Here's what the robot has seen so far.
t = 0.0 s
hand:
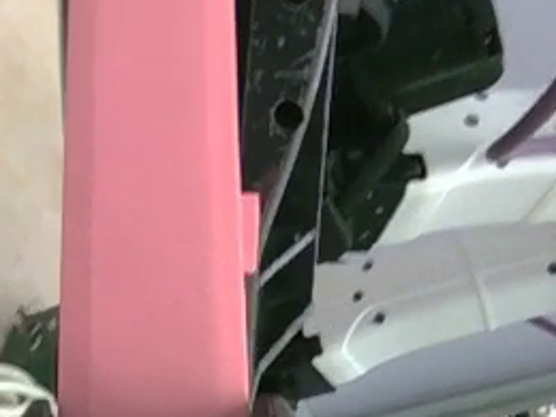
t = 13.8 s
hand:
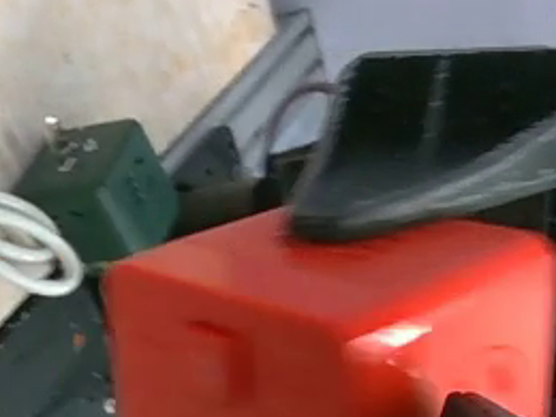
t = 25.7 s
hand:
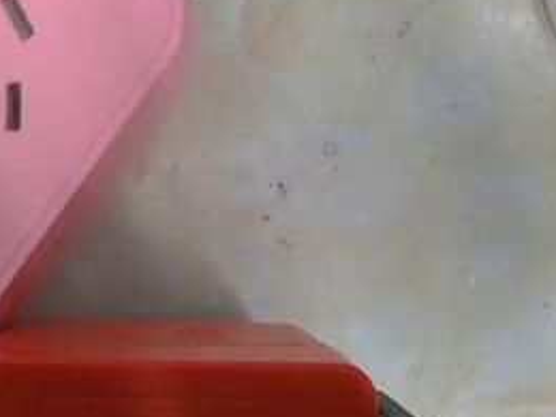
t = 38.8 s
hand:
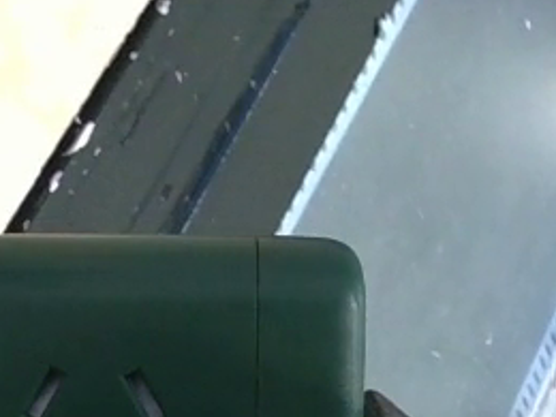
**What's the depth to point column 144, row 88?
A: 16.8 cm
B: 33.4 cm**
B: 33.4 cm

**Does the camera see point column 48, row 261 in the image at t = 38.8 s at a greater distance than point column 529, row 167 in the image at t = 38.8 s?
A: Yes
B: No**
B: No

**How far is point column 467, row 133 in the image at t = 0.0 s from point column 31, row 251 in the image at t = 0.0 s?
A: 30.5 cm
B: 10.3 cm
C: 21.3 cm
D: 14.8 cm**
A: 30.5 cm

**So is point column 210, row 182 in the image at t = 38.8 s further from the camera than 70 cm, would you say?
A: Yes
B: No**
B: No

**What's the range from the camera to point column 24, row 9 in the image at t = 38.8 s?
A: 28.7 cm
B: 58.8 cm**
A: 28.7 cm

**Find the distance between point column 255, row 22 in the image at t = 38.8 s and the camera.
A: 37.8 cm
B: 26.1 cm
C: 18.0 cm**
A: 37.8 cm

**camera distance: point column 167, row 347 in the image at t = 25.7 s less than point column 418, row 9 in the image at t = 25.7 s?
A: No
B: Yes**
B: Yes

